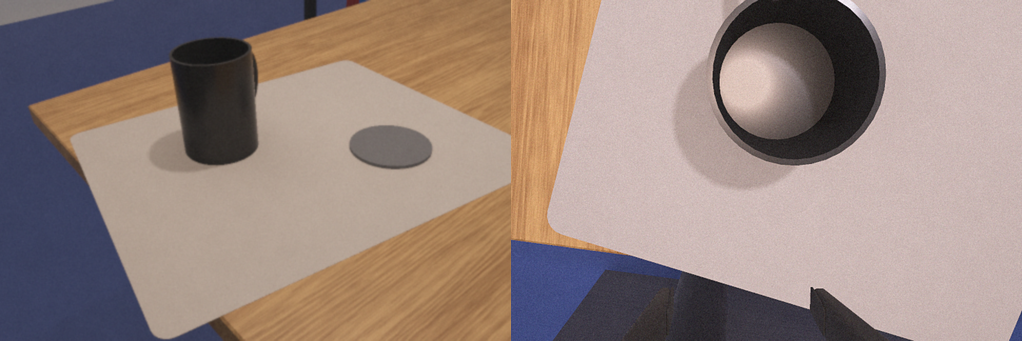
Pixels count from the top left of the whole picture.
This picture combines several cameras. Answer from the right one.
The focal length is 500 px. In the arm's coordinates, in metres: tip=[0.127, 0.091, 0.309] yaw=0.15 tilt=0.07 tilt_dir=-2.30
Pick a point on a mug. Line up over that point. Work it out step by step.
Mug: at (796, 78)
Where the gripper would land: (738, 178)
Gap right in the image ≈ 0.038 m
Gap up in the image ≈ 0.071 m
Image right, in the arm's axes = (cos(yaw), sin(yaw)) = (cos(0.15), sin(0.15)) = (0.989, 0.149)
Image up, in the arm's axes = (-sin(yaw), cos(yaw)) = (-0.149, 0.989)
Move = gap right × image right + gap up × image up = 0.038 × (0.989, 0.149) + 0.071 × (-0.149, 0.989) = (0.027, 0.076) m
Target = tip + move = (0.127, 0.091) + (0.027, 0.076) = (0.154, 0.167) m
Distance to move = √(0.027² + 0.076²) = 0.081 m
Lined up before moving (within 0.02 m)? 0.081 ≥ 0.02, so no
